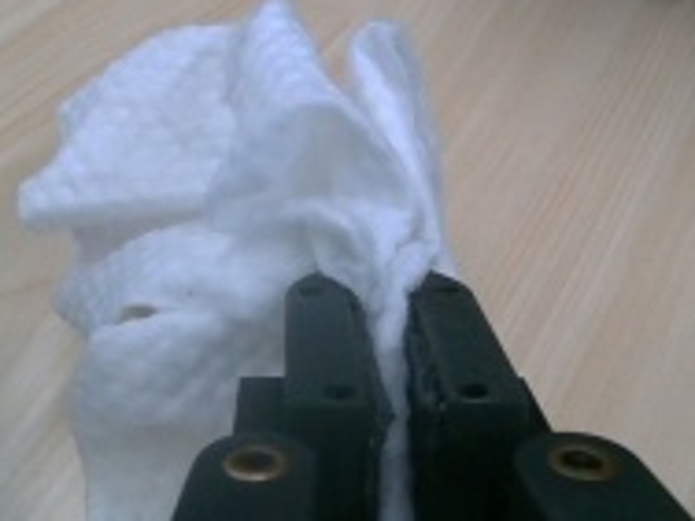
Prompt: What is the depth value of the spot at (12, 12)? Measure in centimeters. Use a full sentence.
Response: The camera sees the spot at (12, 12) at a depth of 19.7cm.

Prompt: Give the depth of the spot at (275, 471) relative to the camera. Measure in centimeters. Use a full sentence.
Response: The image puts the spot at (275, 471) at a depth of 6.8cm.

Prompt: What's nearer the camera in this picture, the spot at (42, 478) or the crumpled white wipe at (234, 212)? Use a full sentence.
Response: Of the spot at (42, 478) and the crumpled white wipe at (234, 212), the shallower in depth is the crumpled white wipe at (234, 212).

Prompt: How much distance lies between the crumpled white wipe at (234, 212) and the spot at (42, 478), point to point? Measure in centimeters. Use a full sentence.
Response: The spot at (42, 478) lies at a distance from the crumpled white wipe at (234, 212) of about 6.5cm.

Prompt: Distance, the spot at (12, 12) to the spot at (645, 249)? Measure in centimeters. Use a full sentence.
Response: A straight line from the spot at (12, 12) to the spot at (645, 249) would be 16.7cm long.

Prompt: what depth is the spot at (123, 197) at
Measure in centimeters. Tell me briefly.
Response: Measured from the camera, the spot at (123, 197) is 11.3cm away.

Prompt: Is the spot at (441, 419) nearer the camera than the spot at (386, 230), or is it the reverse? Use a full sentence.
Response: Between the spot at (441, 419) and the spot at (386, 230), the one that comes first in depth is the spot at (441, 419).

